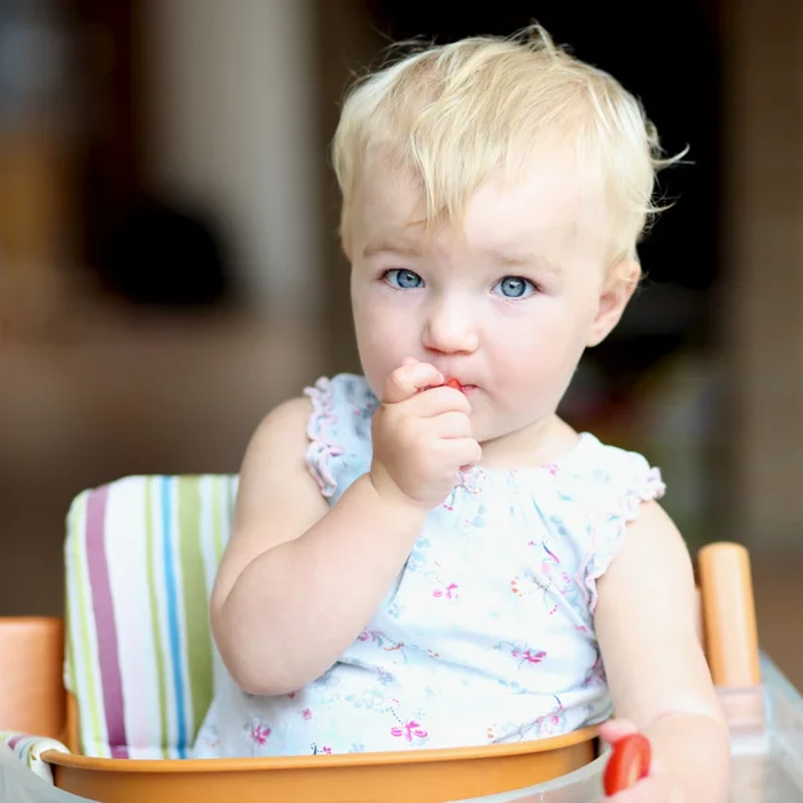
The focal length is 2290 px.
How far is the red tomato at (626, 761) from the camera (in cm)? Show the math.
Endpoints: (635, 733), (620, 791)
Real size ~ 2.1 cm
Size in the image = sqrt((635 - 620)**2 + (791 - 733)**2) = 60 px
Distance = focal length * real size / size in the image = 2290 * 2.1 / 60 = 80.2 cm
